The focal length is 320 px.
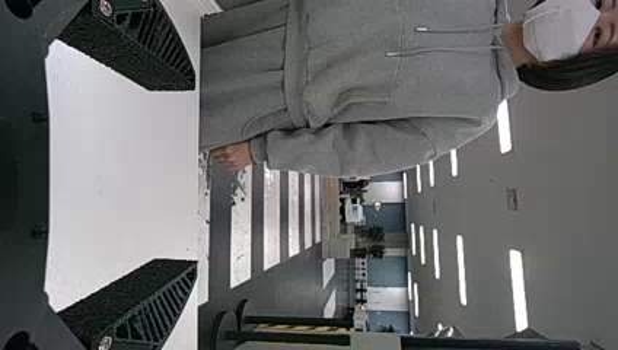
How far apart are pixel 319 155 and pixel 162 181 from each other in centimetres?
35.7

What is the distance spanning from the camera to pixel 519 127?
3.455 m

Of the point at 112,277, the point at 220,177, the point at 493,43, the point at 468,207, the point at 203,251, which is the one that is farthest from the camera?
the point at 468,207

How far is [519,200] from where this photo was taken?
3492mm

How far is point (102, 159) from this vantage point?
1.233 feet

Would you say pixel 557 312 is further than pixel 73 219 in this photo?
Yes

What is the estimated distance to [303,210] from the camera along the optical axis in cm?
493.4

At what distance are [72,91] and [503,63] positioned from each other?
79.0 centimetres

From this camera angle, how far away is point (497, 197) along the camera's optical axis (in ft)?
13.433

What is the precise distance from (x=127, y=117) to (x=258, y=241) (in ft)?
8.663

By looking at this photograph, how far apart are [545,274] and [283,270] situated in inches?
105.55

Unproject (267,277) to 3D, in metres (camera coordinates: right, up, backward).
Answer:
(-0.465, -1.042, -3.162)

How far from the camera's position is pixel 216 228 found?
2180mm

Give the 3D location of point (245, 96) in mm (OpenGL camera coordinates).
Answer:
(-151, 169, -698)

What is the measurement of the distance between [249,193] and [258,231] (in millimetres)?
400

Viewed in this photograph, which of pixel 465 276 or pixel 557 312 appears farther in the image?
pixel 465 276

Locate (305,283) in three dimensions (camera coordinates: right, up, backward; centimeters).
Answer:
(-13.3, -169.1, -486.3)

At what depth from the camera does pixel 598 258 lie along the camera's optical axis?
2.330 metres

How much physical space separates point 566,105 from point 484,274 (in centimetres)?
291.0

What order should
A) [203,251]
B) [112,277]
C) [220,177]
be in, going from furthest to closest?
[220,177] → [203,251] → [112,277]

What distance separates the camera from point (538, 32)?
0.639 meters

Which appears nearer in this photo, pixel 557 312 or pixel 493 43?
pixel 493 43

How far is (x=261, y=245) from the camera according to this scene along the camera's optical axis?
9.947ft
